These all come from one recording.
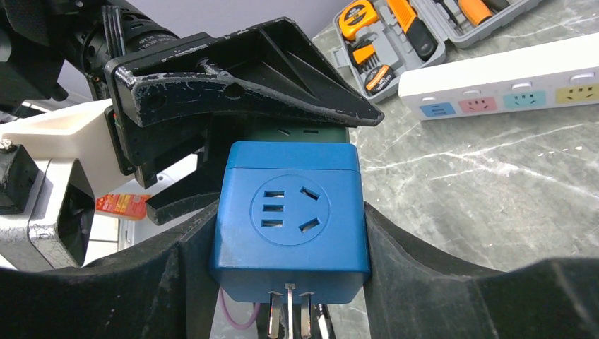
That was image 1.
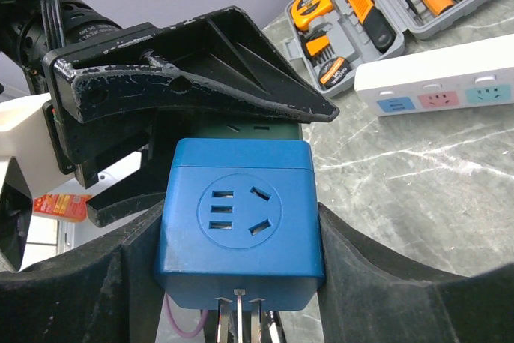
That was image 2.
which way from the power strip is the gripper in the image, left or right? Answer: Left.
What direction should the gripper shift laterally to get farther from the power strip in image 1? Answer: Left.
